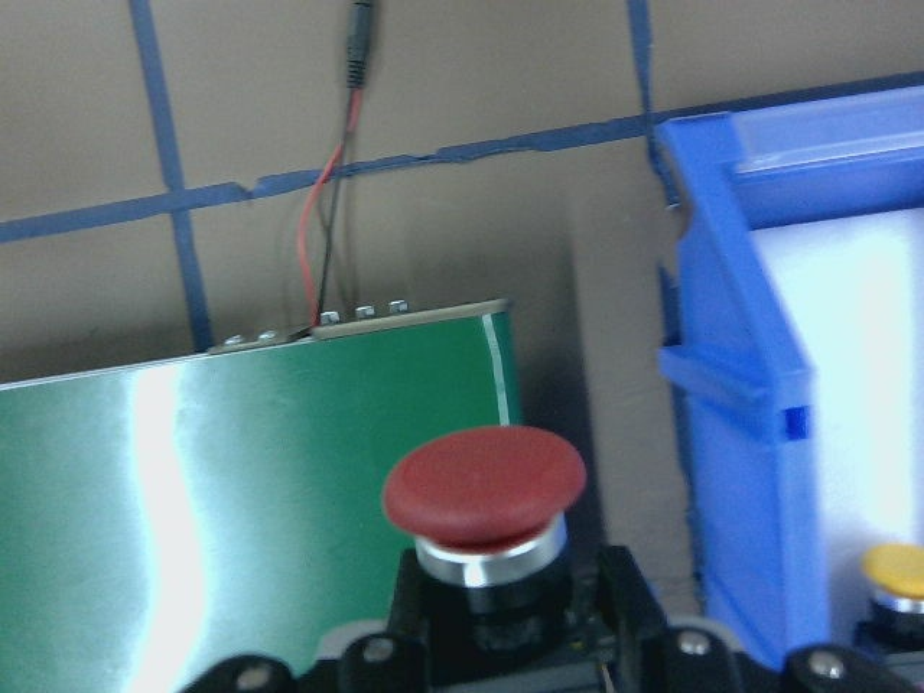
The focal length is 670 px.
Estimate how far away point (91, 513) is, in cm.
28.6
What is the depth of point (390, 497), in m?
0.134
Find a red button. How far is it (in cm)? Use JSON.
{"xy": [472, 490], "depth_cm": 13.1}
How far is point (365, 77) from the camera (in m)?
0.328
